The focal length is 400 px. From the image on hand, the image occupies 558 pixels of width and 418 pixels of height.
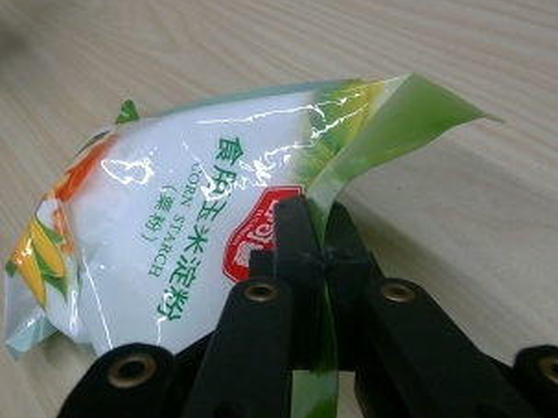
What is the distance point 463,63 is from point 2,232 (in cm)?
29.4

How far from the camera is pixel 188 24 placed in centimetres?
28.8

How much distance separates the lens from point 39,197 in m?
0.255

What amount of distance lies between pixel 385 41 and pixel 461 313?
6.26 inches

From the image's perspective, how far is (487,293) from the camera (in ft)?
0.551

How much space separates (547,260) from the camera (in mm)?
168

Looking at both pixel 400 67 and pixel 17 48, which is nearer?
pixel 400 67

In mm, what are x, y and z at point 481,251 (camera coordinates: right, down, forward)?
(88, 18, 176)

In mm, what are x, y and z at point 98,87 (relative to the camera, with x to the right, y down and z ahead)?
(-131, -88, 285)

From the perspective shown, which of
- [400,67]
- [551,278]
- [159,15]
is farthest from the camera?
[159,15]

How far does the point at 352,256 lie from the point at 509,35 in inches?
7.88

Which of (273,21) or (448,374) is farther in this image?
(273,21)

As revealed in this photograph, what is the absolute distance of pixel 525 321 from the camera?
0.161 m

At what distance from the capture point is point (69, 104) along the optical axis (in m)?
0.286

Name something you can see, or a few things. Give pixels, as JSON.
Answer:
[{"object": "bag", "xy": [159, 240]}]

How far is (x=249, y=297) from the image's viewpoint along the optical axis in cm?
7.3

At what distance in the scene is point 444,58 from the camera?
22.1 cm

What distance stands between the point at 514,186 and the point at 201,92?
18.6cm
